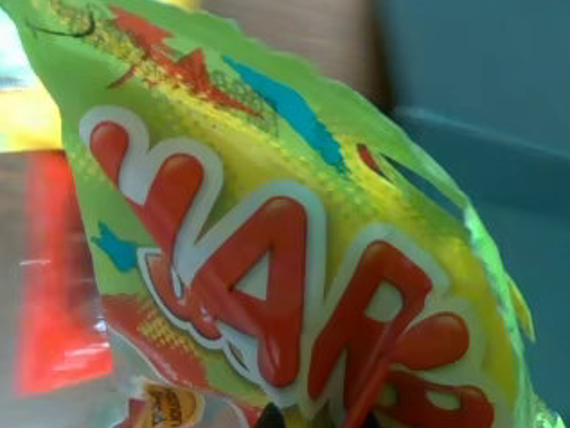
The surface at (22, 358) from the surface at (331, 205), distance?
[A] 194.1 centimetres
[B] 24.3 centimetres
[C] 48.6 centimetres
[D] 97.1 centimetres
[B] 24.3 centimetres
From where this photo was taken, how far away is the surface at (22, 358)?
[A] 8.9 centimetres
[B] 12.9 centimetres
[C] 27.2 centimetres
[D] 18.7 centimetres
[C] 27.2 centimetres
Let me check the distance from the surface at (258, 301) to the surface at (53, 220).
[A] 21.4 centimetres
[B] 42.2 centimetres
[A] 21.4 centimetres
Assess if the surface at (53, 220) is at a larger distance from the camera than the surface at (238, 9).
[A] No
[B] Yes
[A] No
